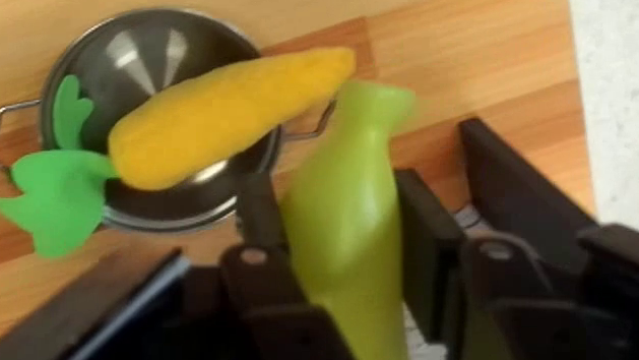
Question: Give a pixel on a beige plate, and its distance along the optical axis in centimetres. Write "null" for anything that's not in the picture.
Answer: null

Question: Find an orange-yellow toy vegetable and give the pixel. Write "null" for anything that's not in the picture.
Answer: (212, 121)

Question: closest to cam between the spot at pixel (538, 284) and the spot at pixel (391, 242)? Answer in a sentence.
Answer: Comparing how far the spot at pixel (538, 284) and the spot at pixel (391, 242) are from the camera, the nearer is the spot at pixel (538, 284).

